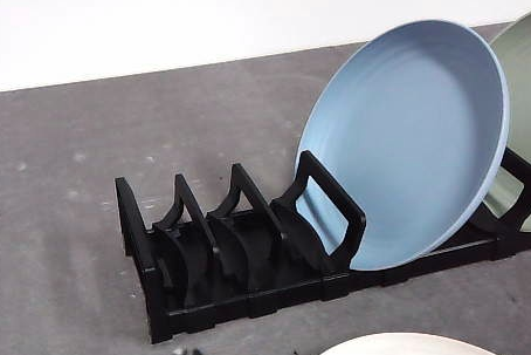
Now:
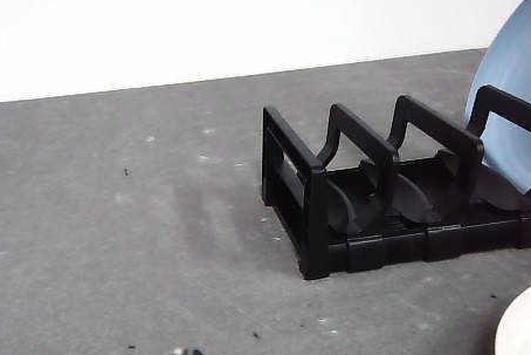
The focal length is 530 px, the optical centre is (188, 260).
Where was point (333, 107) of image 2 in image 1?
[178, 176]
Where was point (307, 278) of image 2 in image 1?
[153, 341]
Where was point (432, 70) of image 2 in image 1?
[291, 76]
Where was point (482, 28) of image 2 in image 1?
[340, 26]
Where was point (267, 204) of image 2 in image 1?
[127, 254]
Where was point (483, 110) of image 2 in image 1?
[305, 172]
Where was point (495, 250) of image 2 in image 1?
[305, 303]
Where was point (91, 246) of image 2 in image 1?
out of view
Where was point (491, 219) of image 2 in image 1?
[301, 281]
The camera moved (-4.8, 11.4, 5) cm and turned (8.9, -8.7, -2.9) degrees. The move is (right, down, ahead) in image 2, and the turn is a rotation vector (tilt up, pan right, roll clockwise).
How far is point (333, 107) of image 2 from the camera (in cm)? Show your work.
Match in image 1: (178, 176)
Lens distortion: small
With the camera's turn undone = (178, 176) rotated by (-8.9, 8.7, 2.9) degrees = (261, 260)
Disparity in y = 260 - 107 = 153 px
Pixels from centre = 260 - 260 = 0 px
Depth = (focal length * move down - pixels from centre * move ahead) / disparity = (530 * 11.4 - 0 * 5) / 153 = (6042 - 0) / 153 = 6042 / 153 = 39.5 cm
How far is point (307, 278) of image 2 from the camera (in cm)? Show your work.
Match in image 1: (153, 341)
Lens distortion: small
With the camera's turn undone = (153, 341) rotated by (-8.9, 8.7, 2.9) degrees = (228, 428)
Disparity in y = 428 - 278 = 150 px
Pixels from centre = 428 - 260 = 168 px
Depth = (focal length * move down - pixels from centre * move ahead) / disparity = (530 * 11.4 - 168 * 5) / 150 = (6042 - 840) / 150 = 5202 / 150 = 34.7 cm
